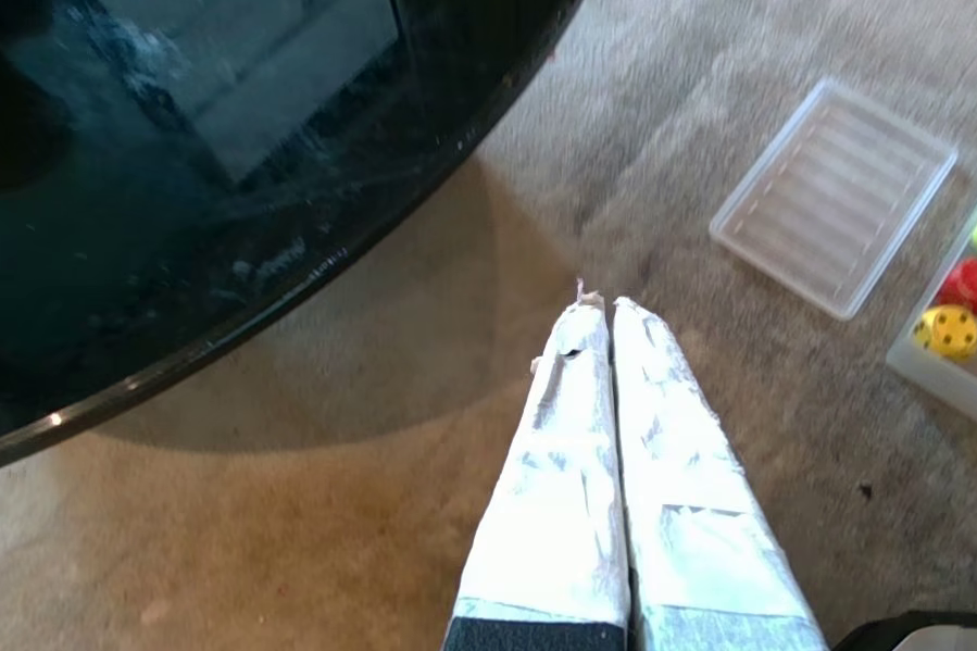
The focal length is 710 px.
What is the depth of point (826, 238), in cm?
80.4
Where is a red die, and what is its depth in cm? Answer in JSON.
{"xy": [971, 289], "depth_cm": 72.8}
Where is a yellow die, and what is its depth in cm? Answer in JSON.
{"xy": [947, 327], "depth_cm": 71.1}
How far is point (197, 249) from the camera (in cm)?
30.8
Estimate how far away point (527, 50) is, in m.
0.342
